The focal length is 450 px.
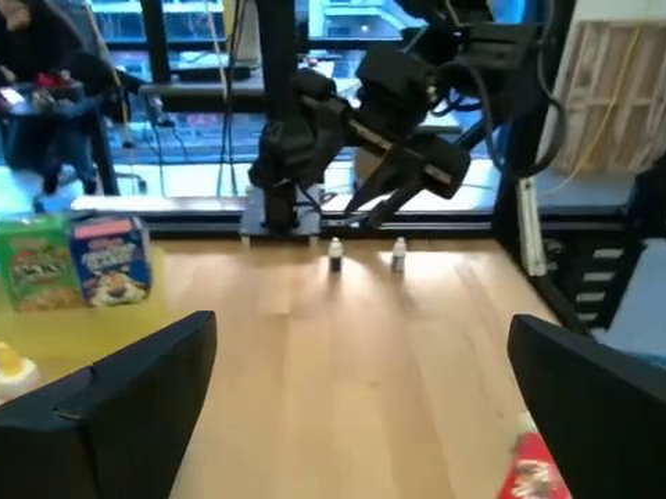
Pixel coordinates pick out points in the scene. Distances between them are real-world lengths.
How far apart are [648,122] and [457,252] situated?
358.6cm

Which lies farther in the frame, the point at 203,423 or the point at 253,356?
the point at 253,356

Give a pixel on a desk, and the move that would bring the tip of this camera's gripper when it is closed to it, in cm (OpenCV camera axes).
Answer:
(25,104), offset (-124.8, -60.6, 165.3)

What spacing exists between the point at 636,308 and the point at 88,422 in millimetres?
2377

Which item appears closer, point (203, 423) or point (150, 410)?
point (150, 410)

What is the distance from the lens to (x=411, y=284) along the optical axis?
619 millimetres

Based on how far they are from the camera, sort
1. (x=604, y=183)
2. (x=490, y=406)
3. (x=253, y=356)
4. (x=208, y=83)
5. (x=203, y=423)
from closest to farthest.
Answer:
(x=203, y=423)
(x=490, y=406)
(x=253, y=356)
(x=208, y=83)
(x=604, y=183)

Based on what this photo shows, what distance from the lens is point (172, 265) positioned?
2.127 ft

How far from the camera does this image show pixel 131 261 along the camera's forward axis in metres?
0.497

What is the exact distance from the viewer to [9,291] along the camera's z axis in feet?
1.620

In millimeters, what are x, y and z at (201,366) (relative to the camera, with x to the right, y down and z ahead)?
(-29, 25, 96)

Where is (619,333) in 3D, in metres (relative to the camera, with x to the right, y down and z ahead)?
(1.164, 0.342, 1.846)

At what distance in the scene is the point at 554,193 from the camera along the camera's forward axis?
10.172 ft

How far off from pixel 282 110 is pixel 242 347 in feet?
1.054

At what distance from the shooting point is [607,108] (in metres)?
3.319

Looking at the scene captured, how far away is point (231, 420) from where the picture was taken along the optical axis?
1.365 feet

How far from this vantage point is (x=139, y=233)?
1.599 ft

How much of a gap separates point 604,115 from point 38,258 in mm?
3817
